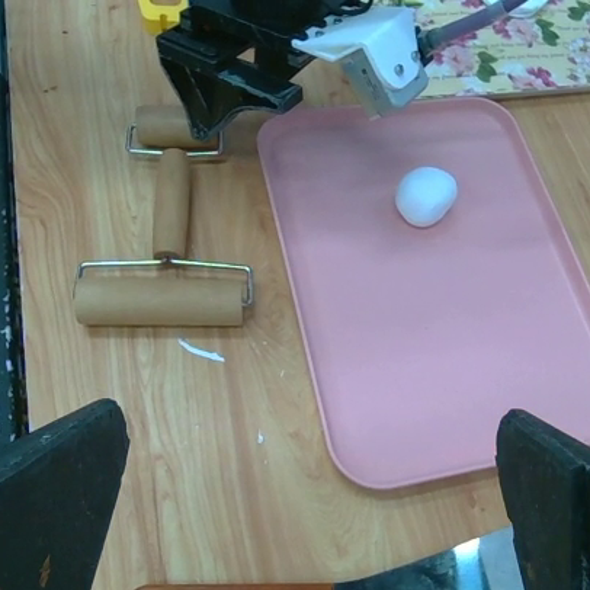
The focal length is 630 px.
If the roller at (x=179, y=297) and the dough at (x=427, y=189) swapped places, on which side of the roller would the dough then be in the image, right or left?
left
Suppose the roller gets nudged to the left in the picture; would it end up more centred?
no
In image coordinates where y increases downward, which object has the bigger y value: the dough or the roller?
the roller
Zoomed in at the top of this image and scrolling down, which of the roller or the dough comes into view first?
the dough
